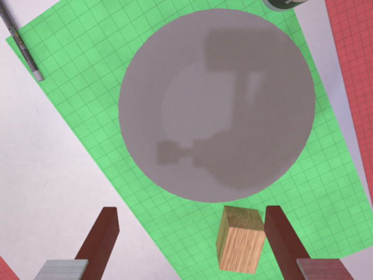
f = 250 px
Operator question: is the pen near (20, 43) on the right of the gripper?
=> No
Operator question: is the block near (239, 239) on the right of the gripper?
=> Yes
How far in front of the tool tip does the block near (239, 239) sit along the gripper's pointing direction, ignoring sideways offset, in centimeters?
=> About 11.1 cm
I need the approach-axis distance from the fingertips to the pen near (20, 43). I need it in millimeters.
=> About 157 mm
